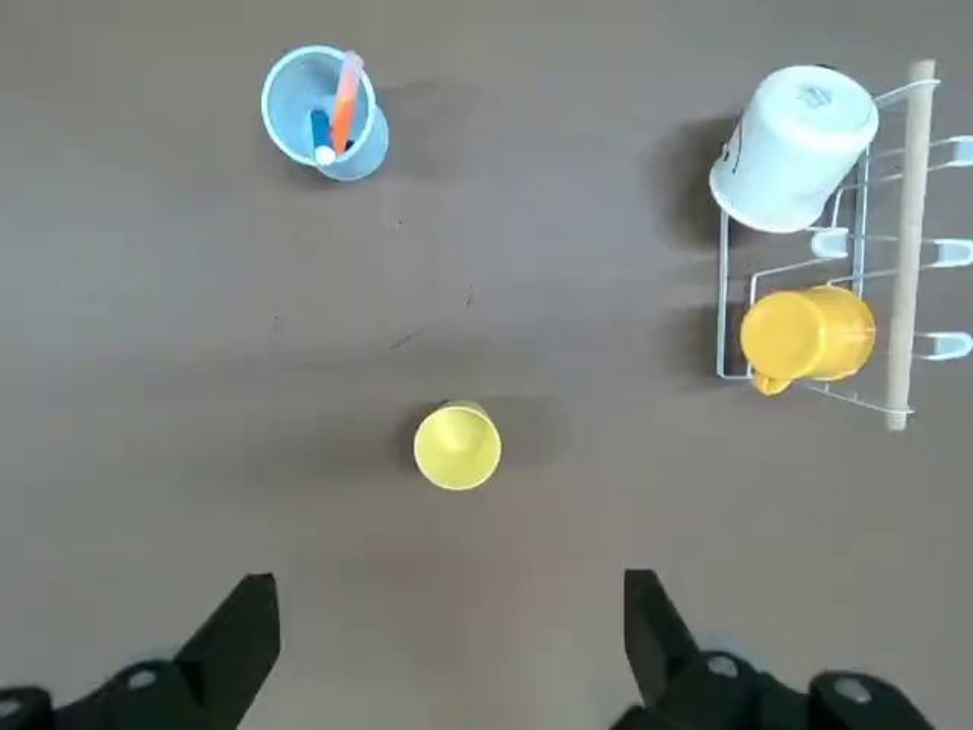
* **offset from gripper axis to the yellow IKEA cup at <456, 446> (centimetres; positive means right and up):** (-2, -7)
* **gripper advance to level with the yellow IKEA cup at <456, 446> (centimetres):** 40
